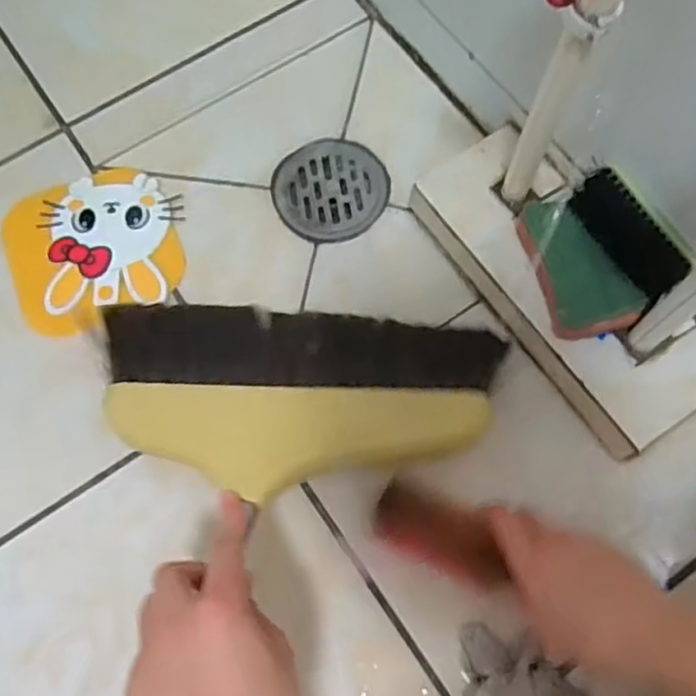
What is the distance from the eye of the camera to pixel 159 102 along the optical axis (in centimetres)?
63.3

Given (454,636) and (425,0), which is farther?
(425,0)

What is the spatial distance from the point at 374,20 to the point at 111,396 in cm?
45.5

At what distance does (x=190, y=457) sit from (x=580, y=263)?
309 millimetres

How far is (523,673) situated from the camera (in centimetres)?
43.4

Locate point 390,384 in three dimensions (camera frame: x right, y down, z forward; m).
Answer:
(0.031, 0.026, 0.468)

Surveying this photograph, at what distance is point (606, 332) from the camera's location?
48.2 centimetres

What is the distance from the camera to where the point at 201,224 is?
0.585 metres

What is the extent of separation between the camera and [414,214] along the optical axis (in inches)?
22.73

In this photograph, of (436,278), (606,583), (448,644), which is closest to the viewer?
(606,583)

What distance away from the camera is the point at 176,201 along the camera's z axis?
0.590 m

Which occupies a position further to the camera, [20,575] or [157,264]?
[157,264]

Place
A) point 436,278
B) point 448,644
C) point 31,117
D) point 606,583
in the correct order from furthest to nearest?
point 31,117, point 436,278, point 448,644, point 606,583

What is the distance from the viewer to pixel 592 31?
1.136 ft

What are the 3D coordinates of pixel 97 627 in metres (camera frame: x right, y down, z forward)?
(-0.180, 0.201, 0.470)

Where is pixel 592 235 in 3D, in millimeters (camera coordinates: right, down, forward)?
(181, -83, 487)

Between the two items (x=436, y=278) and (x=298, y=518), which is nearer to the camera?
(x=298, y=518)

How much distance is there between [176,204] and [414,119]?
228 mm

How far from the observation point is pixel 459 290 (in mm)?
548

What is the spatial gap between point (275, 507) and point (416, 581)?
0.381ft

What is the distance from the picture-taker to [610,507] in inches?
18.70

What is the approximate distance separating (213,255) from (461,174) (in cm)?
22.1

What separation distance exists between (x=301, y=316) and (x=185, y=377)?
0.323 feet
